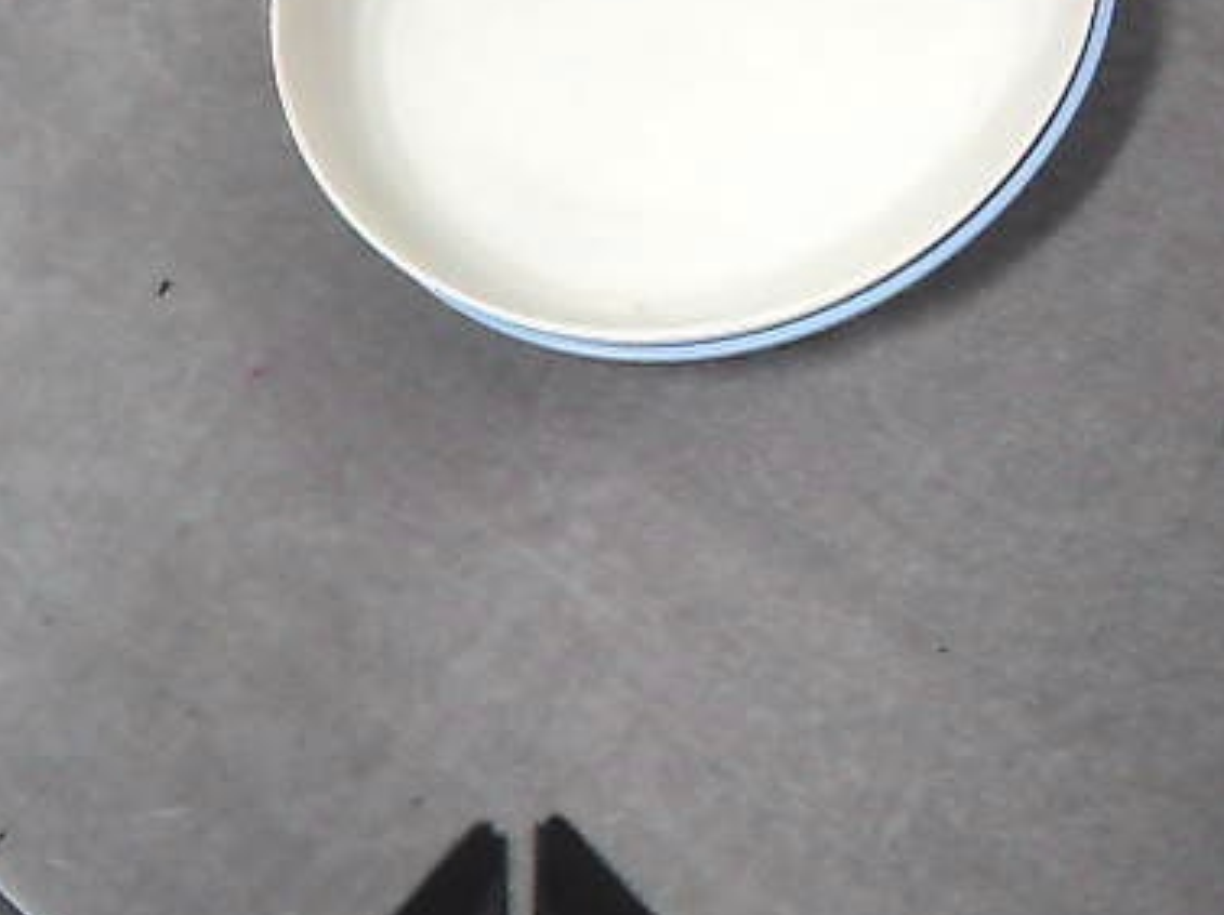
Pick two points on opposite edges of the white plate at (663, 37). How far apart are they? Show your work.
Real size ≈ 20.0 cm
Edges: (274, 45), (1086, 45)
Apparent size = 1086 − 274 = 812 px
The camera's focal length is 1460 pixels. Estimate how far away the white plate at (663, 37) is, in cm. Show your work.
Depth = focal length × real size / apparent size = 1460 × 20.0 / 812 = 36.0 cm
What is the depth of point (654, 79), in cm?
38.3
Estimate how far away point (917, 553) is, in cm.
33.4
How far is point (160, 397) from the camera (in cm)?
40.5
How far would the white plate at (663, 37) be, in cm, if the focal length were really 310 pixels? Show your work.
Depth = focal length × real size / apparent size = 310 × 20.0 / 812 = 7.6 cm
